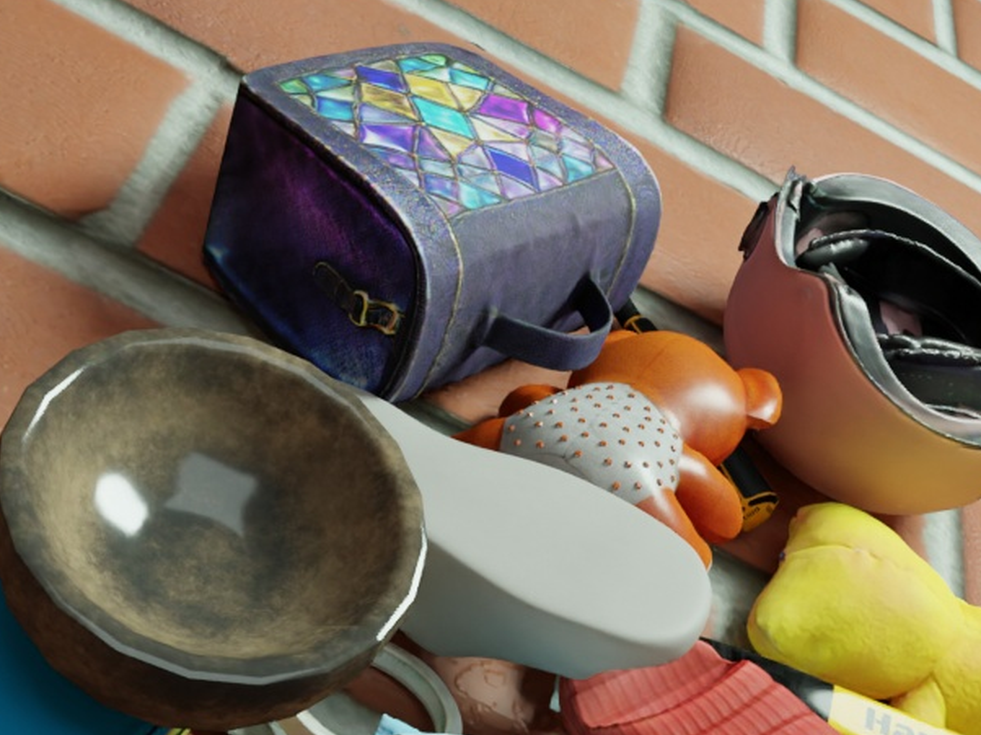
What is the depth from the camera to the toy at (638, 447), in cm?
82.5
